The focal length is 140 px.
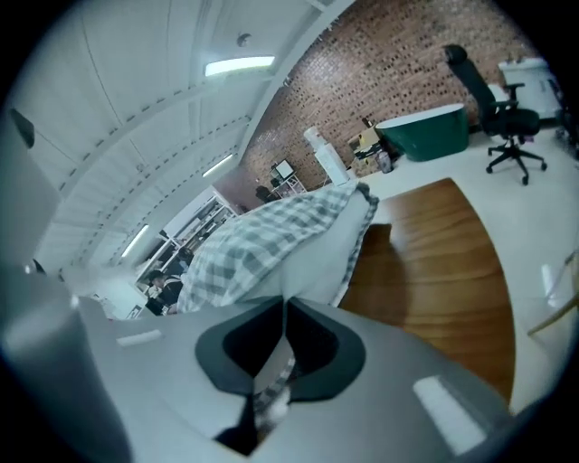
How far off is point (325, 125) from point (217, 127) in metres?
2.487

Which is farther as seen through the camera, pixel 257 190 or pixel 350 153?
pixel 257 190

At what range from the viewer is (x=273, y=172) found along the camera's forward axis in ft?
11.802

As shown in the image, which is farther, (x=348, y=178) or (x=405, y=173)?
(x=348, y=178)

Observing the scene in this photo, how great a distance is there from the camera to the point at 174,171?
262.7 cm

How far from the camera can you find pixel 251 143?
3685mm

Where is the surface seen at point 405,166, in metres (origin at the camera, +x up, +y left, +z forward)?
(0.899, -1.665, 1.480)

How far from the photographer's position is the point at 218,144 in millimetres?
3202

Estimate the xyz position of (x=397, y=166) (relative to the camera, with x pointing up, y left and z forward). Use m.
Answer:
(0.961, -1.657, 1.636)

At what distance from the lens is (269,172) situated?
13.839ft

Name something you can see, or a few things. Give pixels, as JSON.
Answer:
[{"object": "checked pillowcase", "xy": [261, 243]}, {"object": "white pillow", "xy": [317, 261]}]

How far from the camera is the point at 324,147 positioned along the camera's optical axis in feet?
7.521

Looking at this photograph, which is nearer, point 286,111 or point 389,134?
point 389,134

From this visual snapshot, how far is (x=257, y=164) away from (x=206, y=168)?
5.414 feet

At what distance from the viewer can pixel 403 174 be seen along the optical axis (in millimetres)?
1409

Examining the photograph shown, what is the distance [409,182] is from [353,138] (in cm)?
118.3

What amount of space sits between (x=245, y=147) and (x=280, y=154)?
142.3 cm

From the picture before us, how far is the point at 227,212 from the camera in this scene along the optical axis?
13.774ft
